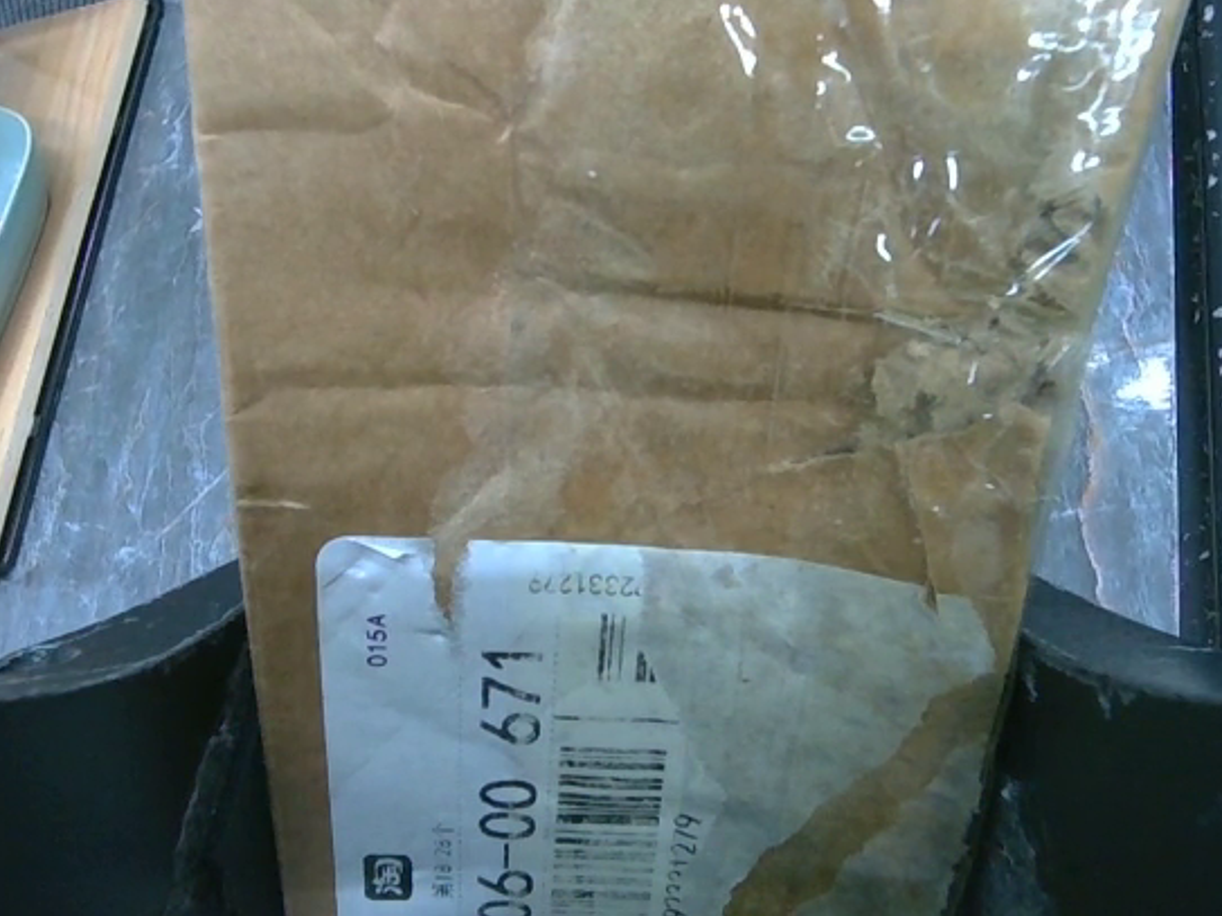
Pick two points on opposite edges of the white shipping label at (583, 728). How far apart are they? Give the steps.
True size ≈ 5.3 cm
Edge pixels: (327, 728), (912, 728)
Apparent size = 912 - 327 = 585 px
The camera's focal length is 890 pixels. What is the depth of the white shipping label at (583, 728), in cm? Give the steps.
Depth = focal length * true size / apparent size = 890 * 5.3 / 585 = 8.1 cm
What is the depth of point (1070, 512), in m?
0.204
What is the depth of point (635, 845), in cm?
8.5
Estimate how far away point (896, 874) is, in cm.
8.7
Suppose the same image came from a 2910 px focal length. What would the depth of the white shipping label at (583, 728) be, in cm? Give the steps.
Depth = focal length * true size / apparent size = 2910 * 5.3 / 585 = 26.4 cm
